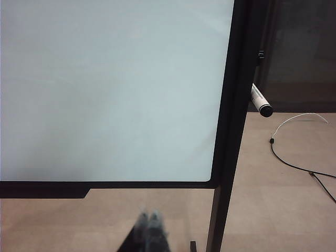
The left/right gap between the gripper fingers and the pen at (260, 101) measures 12.7 centimeters to the right.
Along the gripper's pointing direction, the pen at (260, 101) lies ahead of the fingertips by 23.9 centimeters.
